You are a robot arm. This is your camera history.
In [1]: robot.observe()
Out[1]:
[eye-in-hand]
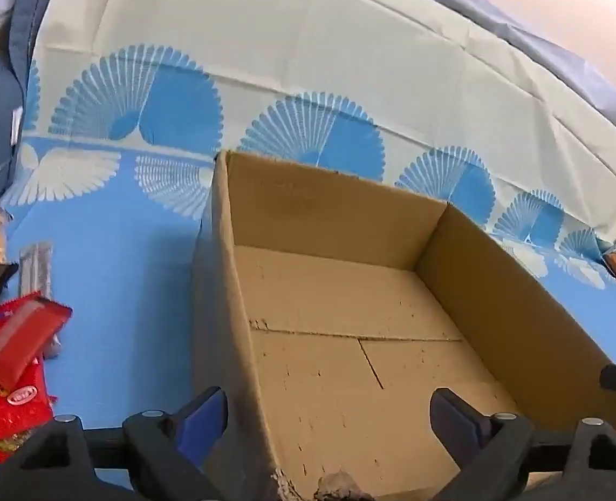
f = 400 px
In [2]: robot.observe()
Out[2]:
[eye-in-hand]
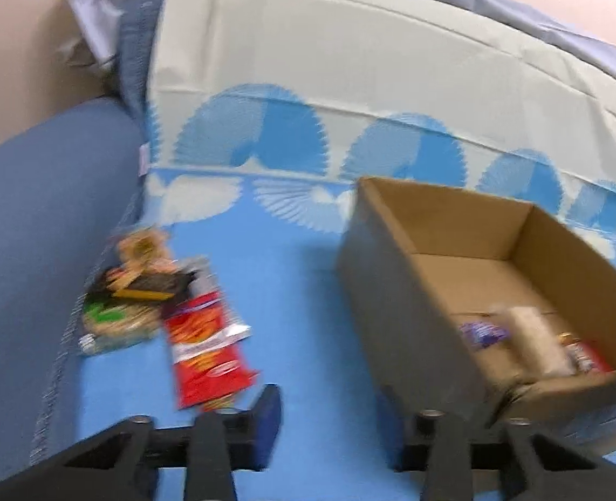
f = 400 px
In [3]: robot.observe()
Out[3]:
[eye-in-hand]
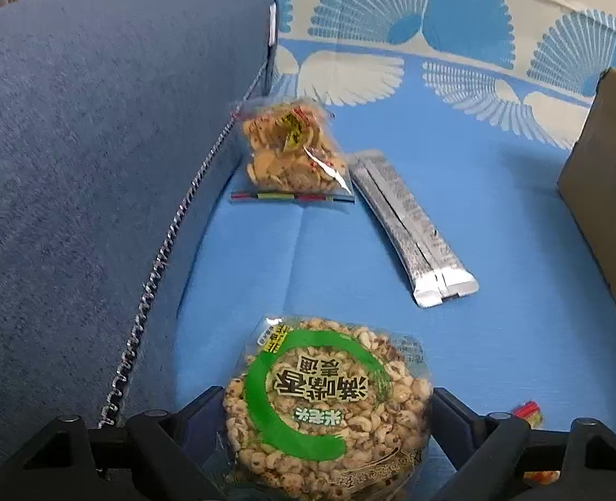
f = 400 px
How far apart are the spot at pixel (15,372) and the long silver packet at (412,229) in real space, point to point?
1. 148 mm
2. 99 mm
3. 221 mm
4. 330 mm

3

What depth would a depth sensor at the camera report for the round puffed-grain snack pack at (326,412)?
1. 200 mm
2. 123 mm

2

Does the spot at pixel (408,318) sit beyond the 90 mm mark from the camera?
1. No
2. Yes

2

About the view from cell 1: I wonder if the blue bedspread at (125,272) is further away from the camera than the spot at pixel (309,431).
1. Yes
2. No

1

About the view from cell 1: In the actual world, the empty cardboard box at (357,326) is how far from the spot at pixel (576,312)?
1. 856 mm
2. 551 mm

2

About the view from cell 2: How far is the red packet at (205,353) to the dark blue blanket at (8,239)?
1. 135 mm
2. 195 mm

2

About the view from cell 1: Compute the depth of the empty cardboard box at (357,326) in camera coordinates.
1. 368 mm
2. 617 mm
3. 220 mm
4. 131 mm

1

